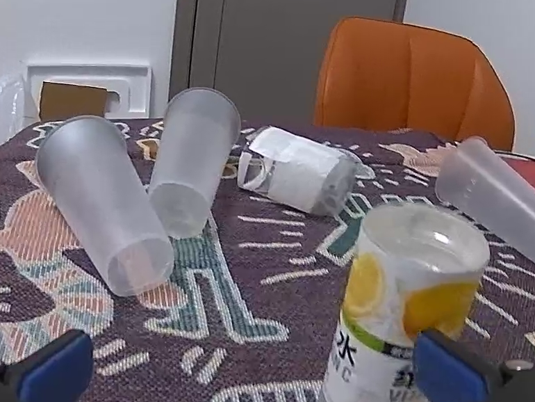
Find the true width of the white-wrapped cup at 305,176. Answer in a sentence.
The real width of the white-wrapped cup at 305,176 is roughly 6.7 centimeters.

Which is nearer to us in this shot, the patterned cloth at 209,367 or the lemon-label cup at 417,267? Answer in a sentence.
Depth-wise, of the patterned cloth at 209,367 and the lemon-label cup at 417,267, the nearer is the lemon-label cup.

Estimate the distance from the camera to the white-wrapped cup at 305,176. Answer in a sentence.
Seen from the camera, the white-wrapped cup at 305,176 lies at a depth of 48.3 centimeters.

